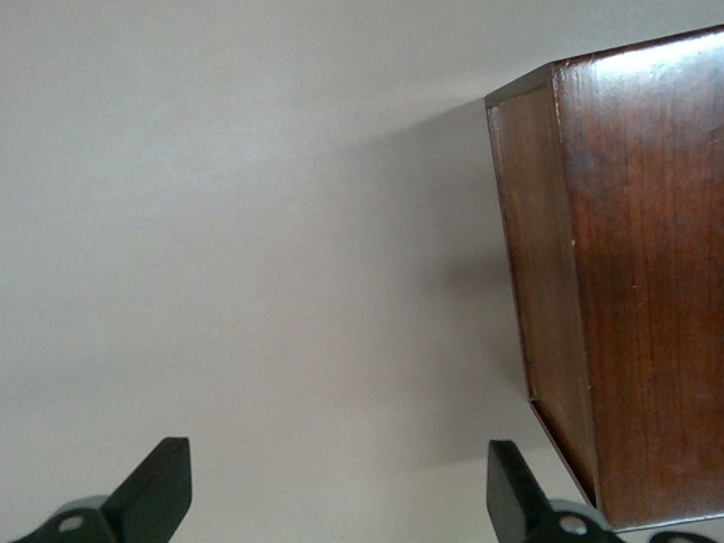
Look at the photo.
Question: Of point 382,20 and point 94,289, which lies nearer to the camera?
Answer: point 382,20

Question: Of point 7,337 and point 707,159, which lies nearer to the camera?
Answer: point 707,159

Question: Of point 227,432 and point 684,465, which lies nearer to the camera?
Answer: point 684,465

Question: Need depth of point 240,144 from the camera. Use centimeters.
Answer: roughly 53.5cm

Question: What's the spatial distance between point 684,465 and point 94,289? Use centimeters.
Answer: roughly 59.6cm

Question: Please give distance of point 240,144 from point 7,337. Use centimeters.
Answer: roughly 36.4cm

